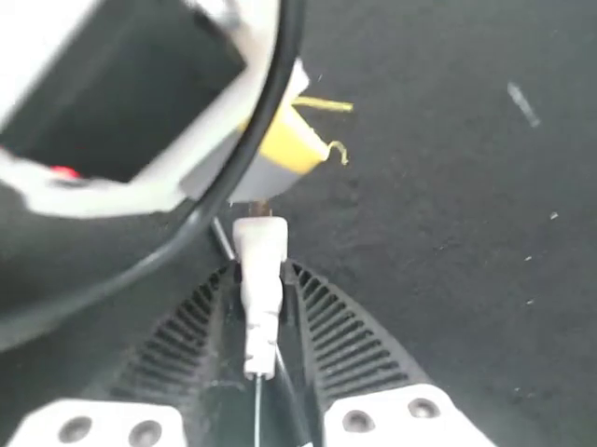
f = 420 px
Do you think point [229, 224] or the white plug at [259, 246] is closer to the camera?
the white plug at [259, 246]
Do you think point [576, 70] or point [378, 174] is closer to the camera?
point [378, 174]
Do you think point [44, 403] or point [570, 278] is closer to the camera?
point [44, 403]
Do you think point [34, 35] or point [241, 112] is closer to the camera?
point [34, 35]
